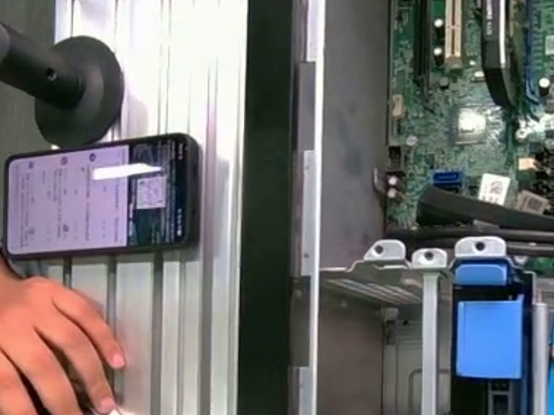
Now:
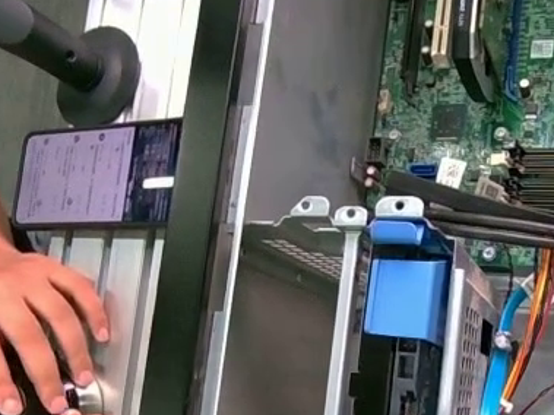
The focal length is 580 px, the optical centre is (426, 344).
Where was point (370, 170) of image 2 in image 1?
[392, 180]
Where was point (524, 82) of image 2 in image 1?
[543, 81]
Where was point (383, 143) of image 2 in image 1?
[403, 151]
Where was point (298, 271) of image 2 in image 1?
[343, 297]
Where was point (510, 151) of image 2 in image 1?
[538, 154]
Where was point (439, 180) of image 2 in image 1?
[481, 196]
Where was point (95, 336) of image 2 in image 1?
[110, 363]
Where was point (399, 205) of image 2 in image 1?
[480, 246]
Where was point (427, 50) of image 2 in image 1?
[440, 51]
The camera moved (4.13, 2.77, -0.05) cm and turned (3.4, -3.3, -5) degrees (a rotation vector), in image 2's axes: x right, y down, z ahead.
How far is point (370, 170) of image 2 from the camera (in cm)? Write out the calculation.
Match in image 1: (392, 180)
Lens distortion: small
Corrected for the turn = (392, 180) rotated by (-3.4, 3.3, 5) degrees = (438, 216)
Parallax in x = 438 - 370 = 68 px
Pixels from centre = 438 - 426 = 12 px
Depth = (focal length * move right - pixels from centre * move ahead) / parallax = (580 * 4.13 - 12 * (-0.05)) / 68 = (2395.4 - (-0.6)) / 68 = 2396 / 68 = 35.2 cm
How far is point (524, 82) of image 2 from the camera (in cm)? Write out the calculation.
Match in image 1: (543, 81)
Lens distortion: small
Corrected for the turn = (543, 81) rotated by (-3.4, 3.3, 5) degrees = (596, 130)
Parallax in x = 596 - 524 = 72 px
Pixels from centre = 596 - 426 = 170 px
Depth = (focal length * move right - pixels from centre * move ahead) / parallax = (580 * 4.13 - 170 * (-0.05)) / 72 = (2395.4 - (-8.5)) / 72 = 2403.9 / 72 = 33.4 cm
